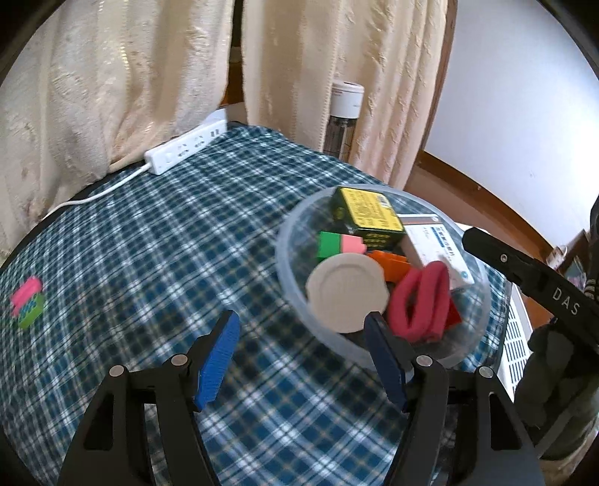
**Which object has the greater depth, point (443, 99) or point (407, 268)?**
point (443, 99)

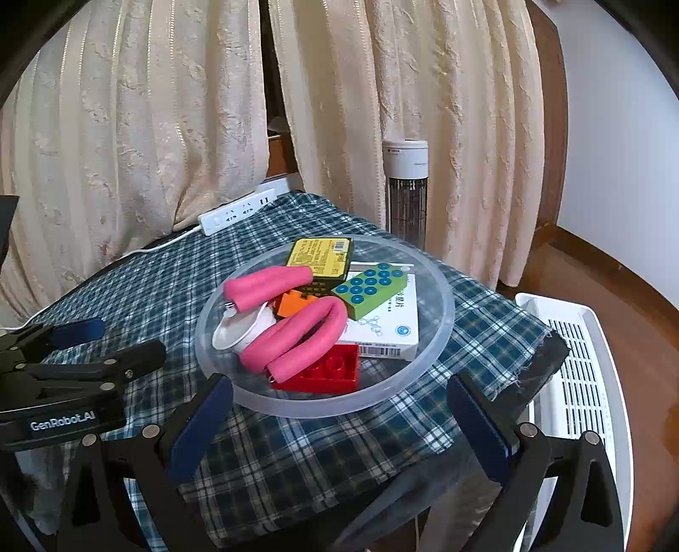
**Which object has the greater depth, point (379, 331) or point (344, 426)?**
point (379, 331)

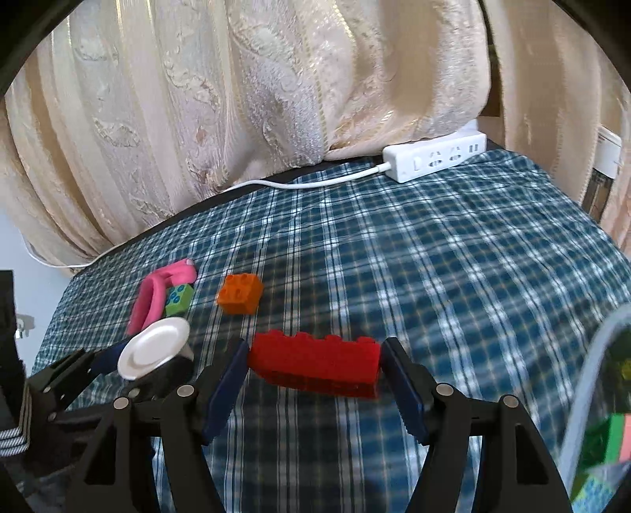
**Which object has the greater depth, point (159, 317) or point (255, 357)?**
point (159, 317)

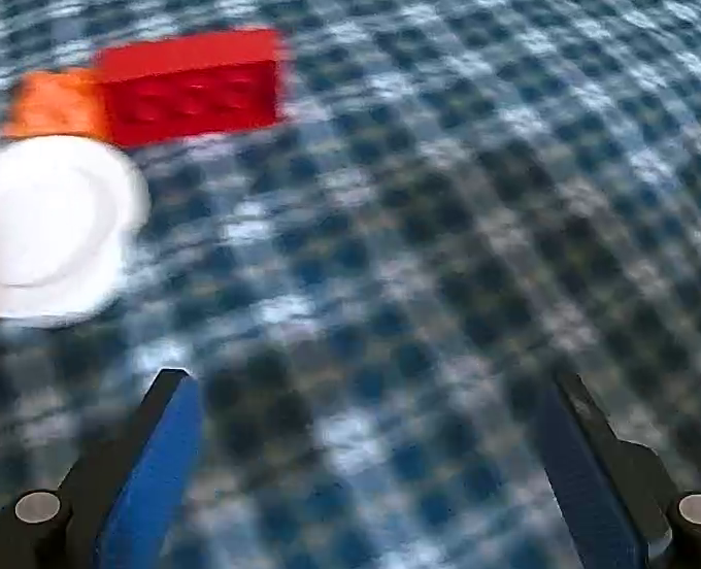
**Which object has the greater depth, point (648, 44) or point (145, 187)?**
point (648, 44)

